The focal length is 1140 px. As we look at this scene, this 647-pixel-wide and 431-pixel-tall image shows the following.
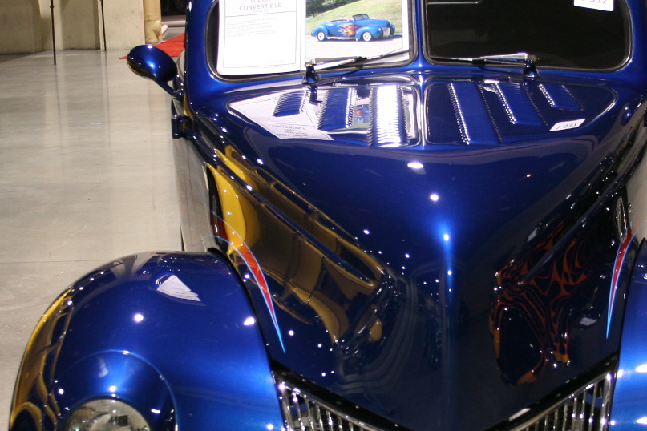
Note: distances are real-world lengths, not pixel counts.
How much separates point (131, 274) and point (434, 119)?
2.57ft

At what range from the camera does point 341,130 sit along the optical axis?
8.71 ft

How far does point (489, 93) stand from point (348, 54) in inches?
19.0

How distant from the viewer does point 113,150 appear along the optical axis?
9.22 metres

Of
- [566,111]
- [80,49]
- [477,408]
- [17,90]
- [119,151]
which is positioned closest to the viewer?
[477,408]

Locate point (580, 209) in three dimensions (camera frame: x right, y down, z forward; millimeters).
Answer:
(538, -13, 2369)

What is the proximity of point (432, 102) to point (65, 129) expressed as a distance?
7975 mm

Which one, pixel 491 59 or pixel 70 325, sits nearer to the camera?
pixel 70 325

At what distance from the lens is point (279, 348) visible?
2.26m

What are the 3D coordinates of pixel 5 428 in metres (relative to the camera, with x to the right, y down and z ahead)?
(-1.06, 0.72, 3.87)

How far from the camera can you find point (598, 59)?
3338 millimetres

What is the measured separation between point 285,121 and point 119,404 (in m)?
0.92

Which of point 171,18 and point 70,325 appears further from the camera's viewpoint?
point 171,18

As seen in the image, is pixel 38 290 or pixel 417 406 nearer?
pixel 417 406

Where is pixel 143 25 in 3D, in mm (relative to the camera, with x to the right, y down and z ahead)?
(-2888, -3053, 18787)

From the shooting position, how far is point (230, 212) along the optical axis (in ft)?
8.80

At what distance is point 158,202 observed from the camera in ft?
23.5

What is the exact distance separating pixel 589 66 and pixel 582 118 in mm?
624

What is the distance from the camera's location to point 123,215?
268 inches

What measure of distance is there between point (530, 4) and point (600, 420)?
5.36 feet

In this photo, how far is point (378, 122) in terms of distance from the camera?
2.70 m

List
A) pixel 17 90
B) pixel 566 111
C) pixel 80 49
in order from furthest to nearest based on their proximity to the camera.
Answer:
pixel 80 49 > pixel 17 90 > pixel 566 111

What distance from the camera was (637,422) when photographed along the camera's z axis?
2131 mm
